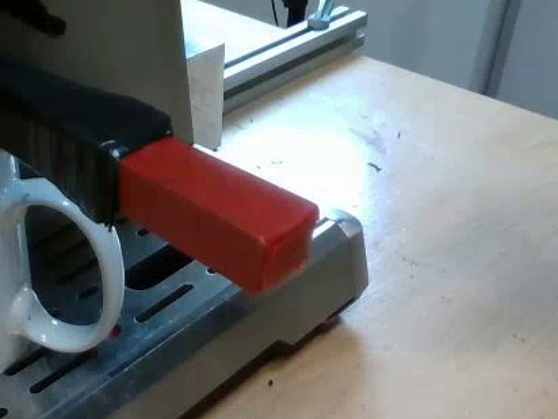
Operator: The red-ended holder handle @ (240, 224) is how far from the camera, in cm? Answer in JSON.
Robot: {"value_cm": 17.6}
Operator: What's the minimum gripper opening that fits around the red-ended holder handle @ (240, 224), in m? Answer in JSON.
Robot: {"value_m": 0.023}
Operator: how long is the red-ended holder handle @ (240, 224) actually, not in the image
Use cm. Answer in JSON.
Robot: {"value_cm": 4.8}
